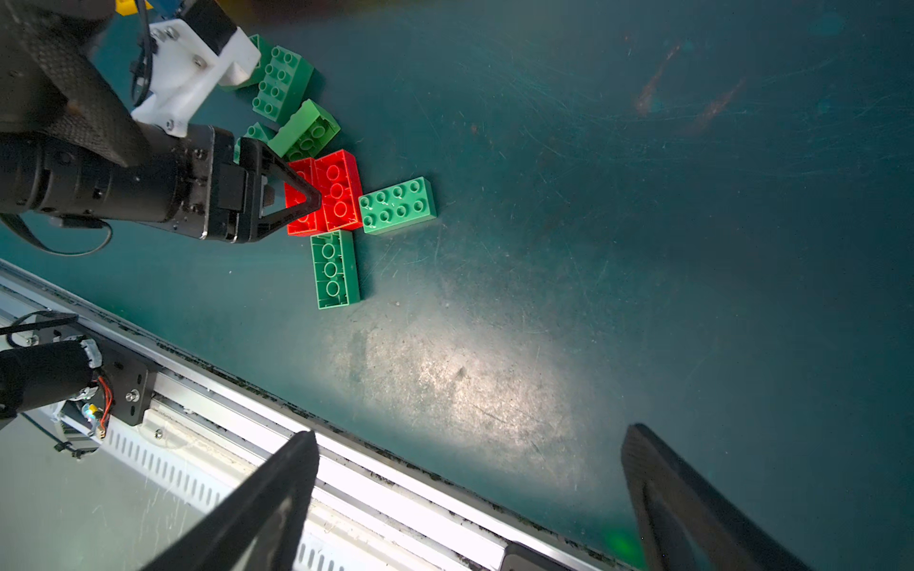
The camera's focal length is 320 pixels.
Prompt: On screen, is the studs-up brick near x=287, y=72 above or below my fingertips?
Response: above

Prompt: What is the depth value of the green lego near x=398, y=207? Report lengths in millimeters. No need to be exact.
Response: around 274 mm

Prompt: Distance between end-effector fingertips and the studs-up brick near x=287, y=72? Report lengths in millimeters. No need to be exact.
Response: around 346 mm

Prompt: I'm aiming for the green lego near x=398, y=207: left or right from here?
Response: left

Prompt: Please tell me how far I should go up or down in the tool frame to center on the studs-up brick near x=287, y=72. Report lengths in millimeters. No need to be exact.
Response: up: 105 mm

